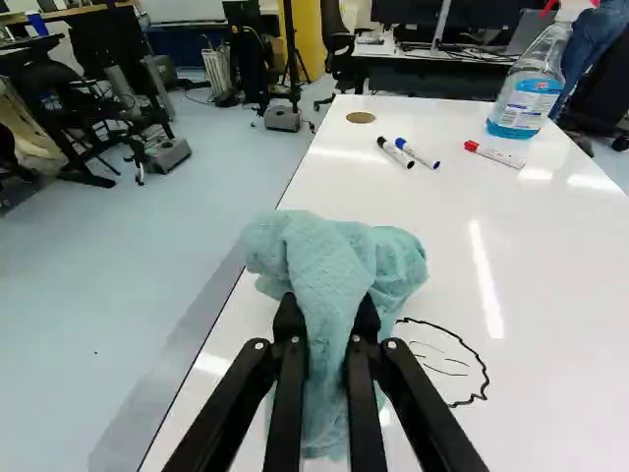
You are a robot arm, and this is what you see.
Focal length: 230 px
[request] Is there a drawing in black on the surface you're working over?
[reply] Yes, there is a black drawing on the white surface.
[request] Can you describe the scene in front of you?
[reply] I see a glossy white tabletop with a light teal cloth at my gripper, a black scribble partly behind the cloth, a few markers and a spray bottle of blue liquid. Beyond it is a room with a pale floor, office chairs, desks and assorted equipment, and someone in jeans is partly visible at the upper right.
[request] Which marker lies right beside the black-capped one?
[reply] The blue-capped marker lies right beside it.
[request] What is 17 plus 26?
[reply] It's 43.
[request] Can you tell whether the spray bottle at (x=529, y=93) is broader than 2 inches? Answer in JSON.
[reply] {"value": true}
